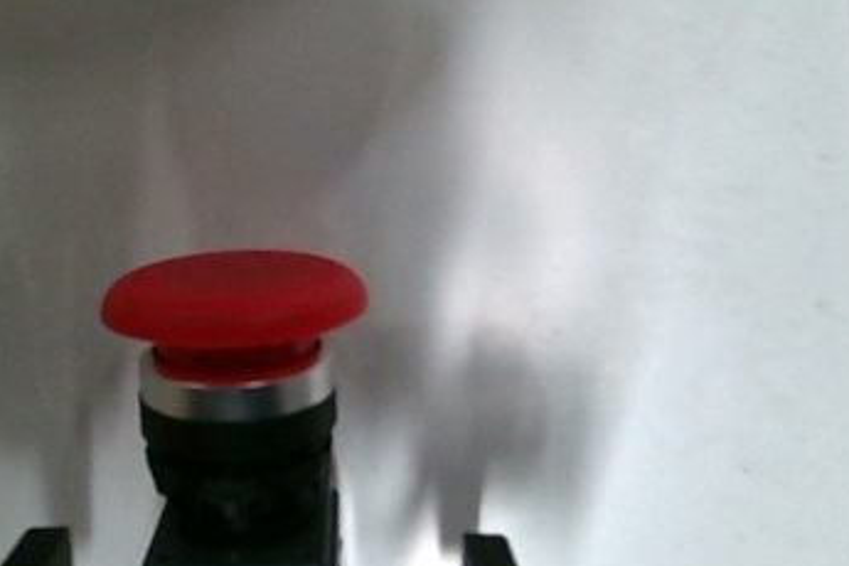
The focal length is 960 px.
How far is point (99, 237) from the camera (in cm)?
17.2
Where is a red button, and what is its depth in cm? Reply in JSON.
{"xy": [235, 316], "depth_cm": 13.5}
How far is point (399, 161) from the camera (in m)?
0.169
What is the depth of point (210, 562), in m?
0.137
